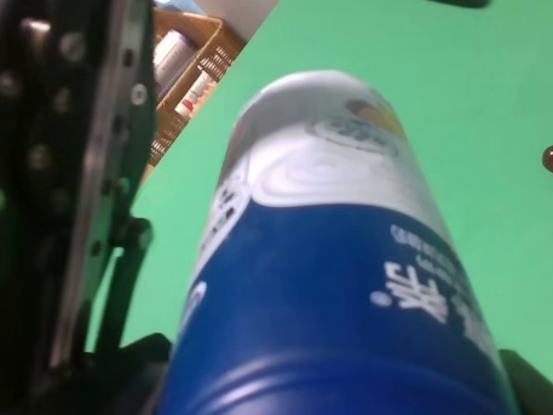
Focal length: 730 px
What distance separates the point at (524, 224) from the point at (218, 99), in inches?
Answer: ~17.0 inches
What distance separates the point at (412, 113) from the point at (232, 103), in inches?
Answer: ~9.9 inches
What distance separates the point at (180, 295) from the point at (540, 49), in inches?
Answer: ~14.1 inches
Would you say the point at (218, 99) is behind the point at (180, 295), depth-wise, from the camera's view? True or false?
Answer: True
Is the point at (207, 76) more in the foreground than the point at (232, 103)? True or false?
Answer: False
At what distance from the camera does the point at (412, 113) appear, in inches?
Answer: ~23.4 inches
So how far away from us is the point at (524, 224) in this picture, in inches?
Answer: ~18.3 inches
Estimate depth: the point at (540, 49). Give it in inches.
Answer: ~21.4 inches
